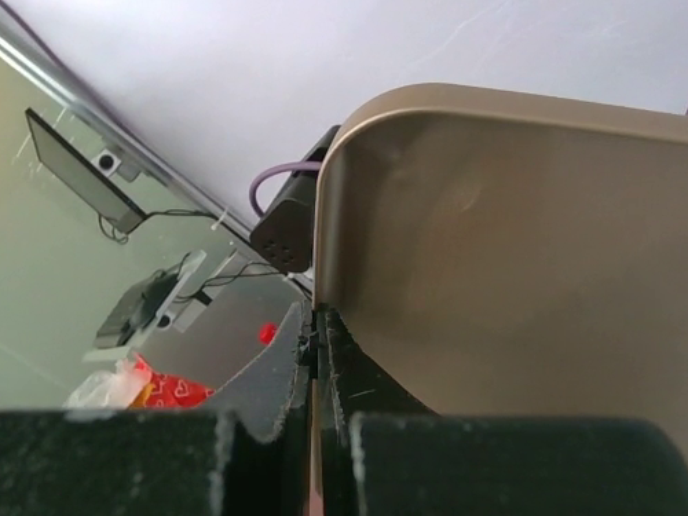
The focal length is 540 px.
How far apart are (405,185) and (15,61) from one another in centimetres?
86.9

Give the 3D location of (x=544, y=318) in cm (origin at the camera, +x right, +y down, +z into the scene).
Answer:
(6.6, 2.0, 18.0)

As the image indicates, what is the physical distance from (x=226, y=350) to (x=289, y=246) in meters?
0.793

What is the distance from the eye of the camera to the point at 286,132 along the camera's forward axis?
829mm

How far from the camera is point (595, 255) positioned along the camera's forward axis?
16.8 centimetres

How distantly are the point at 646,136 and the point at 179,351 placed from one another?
121.4 cm

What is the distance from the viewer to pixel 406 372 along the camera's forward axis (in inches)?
7.45

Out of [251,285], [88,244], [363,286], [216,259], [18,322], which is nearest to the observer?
[363,286]

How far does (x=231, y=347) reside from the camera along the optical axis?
1.188 meters

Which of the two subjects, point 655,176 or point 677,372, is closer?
point 655,176

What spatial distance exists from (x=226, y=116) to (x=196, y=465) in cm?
84.3

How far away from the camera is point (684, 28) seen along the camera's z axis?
673 millimetres

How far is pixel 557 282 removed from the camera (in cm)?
17.3

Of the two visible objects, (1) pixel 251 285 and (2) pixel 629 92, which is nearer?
(2) pixel 629 92

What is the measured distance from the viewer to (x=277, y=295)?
3.405 feet

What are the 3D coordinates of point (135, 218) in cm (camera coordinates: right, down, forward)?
(-31.0, -6.0, 78.6)

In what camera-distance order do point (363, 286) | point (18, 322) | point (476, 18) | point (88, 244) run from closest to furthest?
point (363, 286)
point (476, 18)
point (88, 244)
point (18, 322)

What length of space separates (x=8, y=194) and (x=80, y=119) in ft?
1.315

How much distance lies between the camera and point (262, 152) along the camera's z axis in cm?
85.5

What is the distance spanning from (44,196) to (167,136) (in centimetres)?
41.6

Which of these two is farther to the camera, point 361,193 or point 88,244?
point 88,244

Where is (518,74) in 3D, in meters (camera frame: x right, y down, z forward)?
(0.236, -0.249, 0.733)

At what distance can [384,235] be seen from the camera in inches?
6.46
